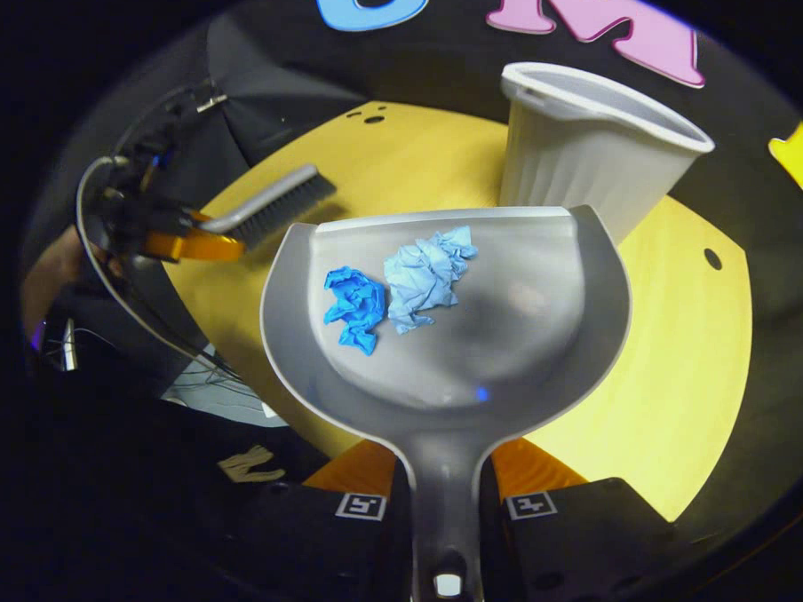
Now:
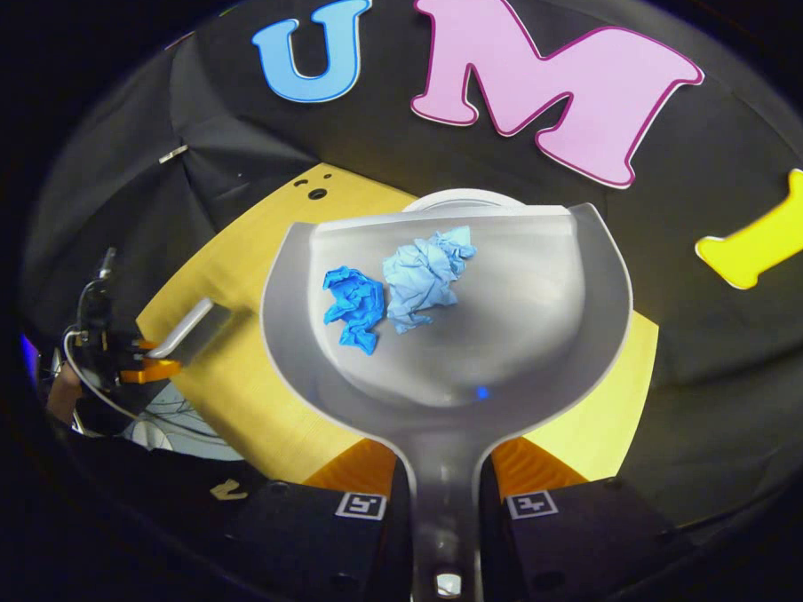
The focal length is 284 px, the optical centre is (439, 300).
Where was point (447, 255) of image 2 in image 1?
moved
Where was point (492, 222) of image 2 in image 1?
moved
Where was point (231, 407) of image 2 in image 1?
hidden
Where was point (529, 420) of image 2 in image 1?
on the gripper
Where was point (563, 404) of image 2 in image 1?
on the gripper
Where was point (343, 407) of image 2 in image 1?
on the gripper
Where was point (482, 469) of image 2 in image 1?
on the gripper
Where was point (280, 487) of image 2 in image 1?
on the gripper
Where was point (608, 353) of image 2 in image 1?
on the gripper
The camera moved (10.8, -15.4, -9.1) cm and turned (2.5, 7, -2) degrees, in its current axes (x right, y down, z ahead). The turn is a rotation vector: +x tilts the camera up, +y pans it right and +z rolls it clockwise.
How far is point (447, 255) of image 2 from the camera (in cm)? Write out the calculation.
Match in image 1: it moved, so can't triangulate
Estimated depth ≈ 15.9 cm
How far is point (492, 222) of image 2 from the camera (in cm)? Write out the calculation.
Match in image 1: it moved, so can't triangulate
Estimated depth ≈ 15.8 cm
